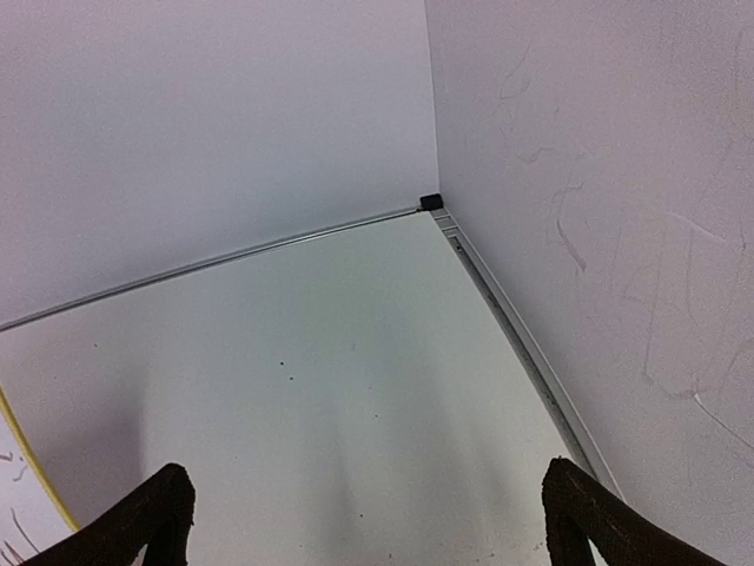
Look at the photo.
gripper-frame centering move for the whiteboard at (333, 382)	3.2 centimeters to the left, 14.5 centimeters down
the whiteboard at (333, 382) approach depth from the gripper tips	21.4 centimeters
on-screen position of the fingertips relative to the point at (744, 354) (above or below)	below
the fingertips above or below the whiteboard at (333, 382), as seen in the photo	below
